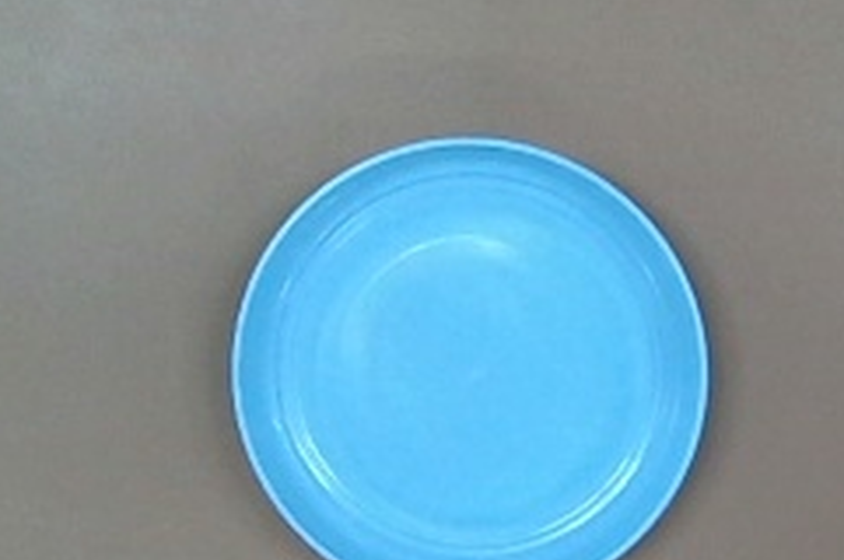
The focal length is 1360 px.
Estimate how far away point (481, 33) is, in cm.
57.1
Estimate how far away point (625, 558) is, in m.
0.602
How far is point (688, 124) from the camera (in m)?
0.578
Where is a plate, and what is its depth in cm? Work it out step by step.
Pixel: (474, 376)
Opposite edges: (232, 374), (709, 374)
Span in the image = 709 - 232 = 477 px
Real span ≈ 20.0 cm
Depth = focal length · real span / span in the image = 1360 · 20.0 / 477 = 57.0 cm
